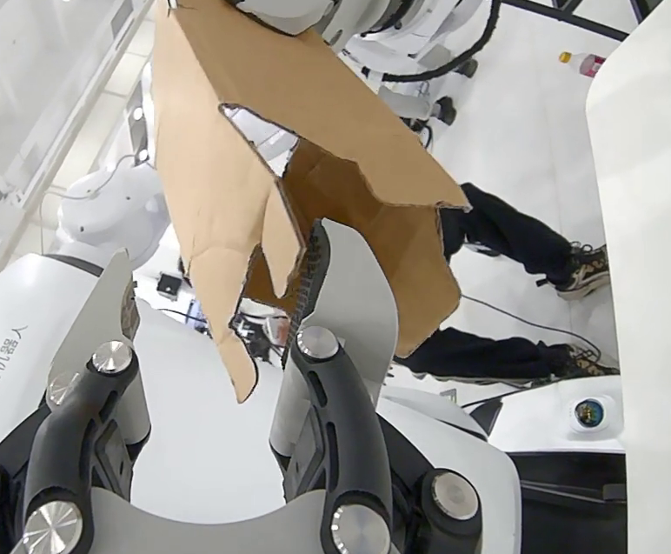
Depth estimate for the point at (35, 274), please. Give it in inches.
14.8 inches
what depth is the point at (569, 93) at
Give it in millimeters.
1723 millimeters
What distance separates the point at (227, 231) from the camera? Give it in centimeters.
13.2 centimeters
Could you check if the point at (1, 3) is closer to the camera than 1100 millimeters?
no
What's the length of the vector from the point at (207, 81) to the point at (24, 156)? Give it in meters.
4.533 meters
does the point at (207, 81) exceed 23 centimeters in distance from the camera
no
